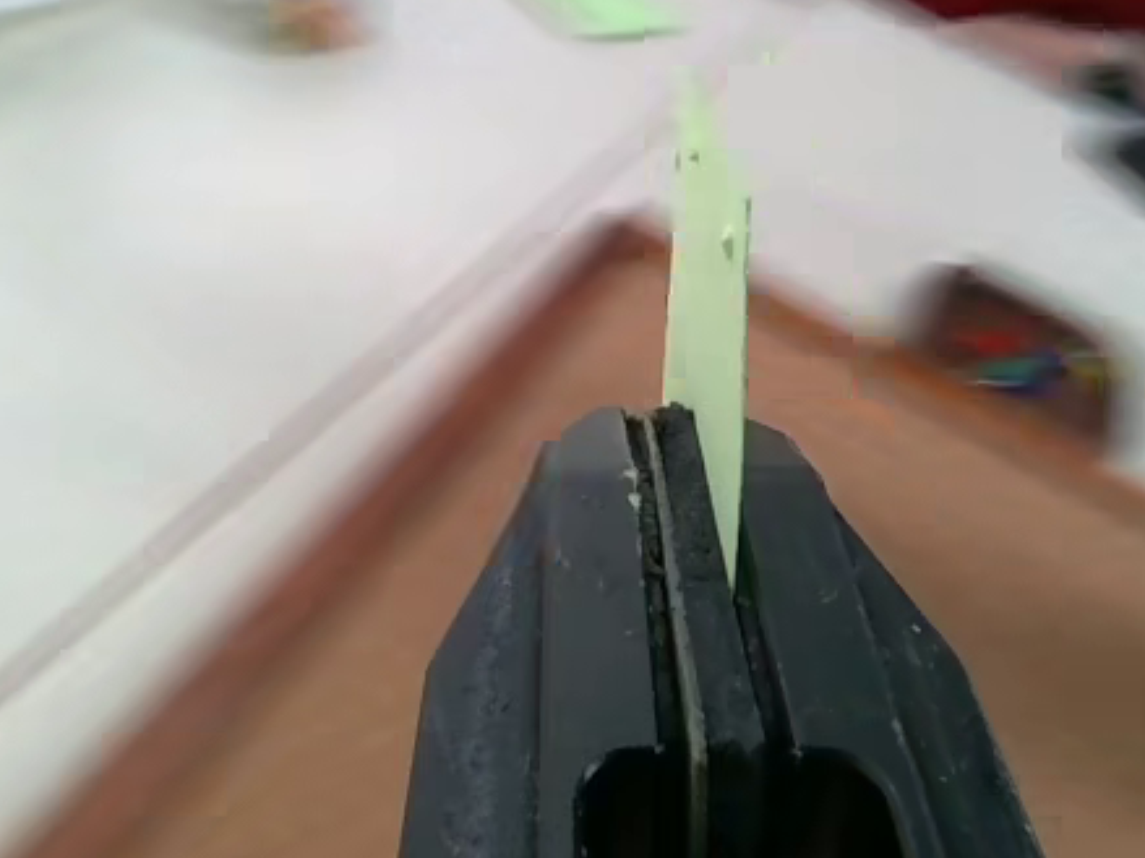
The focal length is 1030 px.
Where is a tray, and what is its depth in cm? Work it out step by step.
Location: (1005, 332)
Endpoints: (925, 305), (1116, 407)
Size in the image = sqrt((1116 - 925)^2 + (407 - 305)^2) = 217 px
Real size: about 8.0 cm
Depth = focal length * real size / size in the image = 1030 * 8.0 / 217 = 38.0 cm
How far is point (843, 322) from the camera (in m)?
0.379
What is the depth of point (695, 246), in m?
0.099
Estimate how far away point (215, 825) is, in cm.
20.2
